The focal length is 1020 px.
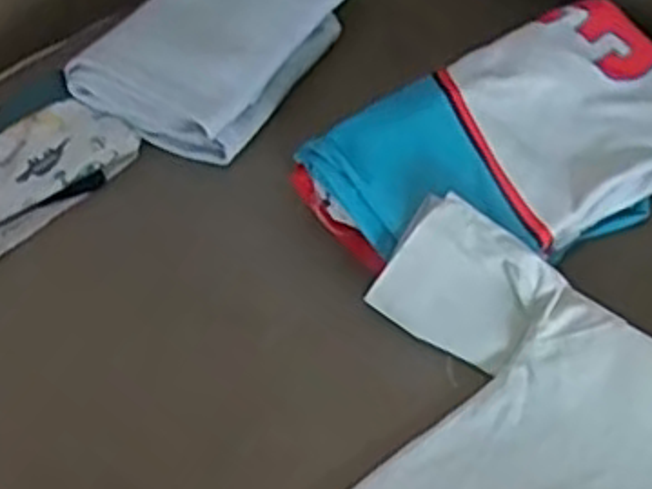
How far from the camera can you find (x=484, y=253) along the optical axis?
0.565m

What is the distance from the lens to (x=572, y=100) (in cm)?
65.3

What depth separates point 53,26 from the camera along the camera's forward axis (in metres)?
0.761

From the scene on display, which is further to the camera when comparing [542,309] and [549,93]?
[549,93]

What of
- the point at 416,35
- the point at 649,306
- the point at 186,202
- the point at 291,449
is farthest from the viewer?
the point at 416,35

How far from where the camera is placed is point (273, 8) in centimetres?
68.9

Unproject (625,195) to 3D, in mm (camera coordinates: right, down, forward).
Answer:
(183, -30, 631)

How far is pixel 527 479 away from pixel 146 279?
26.7 cm

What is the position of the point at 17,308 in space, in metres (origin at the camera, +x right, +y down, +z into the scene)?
(-0.192, 0.039, 0.623)

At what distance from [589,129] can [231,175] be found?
0.230m

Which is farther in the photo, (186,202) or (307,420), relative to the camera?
(186,202)

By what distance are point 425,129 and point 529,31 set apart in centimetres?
12.0

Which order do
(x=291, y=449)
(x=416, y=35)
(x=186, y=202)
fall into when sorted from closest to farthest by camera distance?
(x=291, y=449) → (x=186, y=202) → (x=416, y=35)

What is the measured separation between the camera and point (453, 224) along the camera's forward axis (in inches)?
22.32

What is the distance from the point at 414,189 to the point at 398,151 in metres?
0.026

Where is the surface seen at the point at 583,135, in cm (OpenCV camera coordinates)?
(15.9, -6.7, 63.7)

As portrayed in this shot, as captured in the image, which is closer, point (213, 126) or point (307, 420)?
point (307, 420)

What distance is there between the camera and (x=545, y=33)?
0.679 meters

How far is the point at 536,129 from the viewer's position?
2.081 ft

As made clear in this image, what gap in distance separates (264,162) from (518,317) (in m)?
0.207

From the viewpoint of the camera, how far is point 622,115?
2.131 feet

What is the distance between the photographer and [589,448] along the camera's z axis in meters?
0.532

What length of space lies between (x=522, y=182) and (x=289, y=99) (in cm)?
17.6
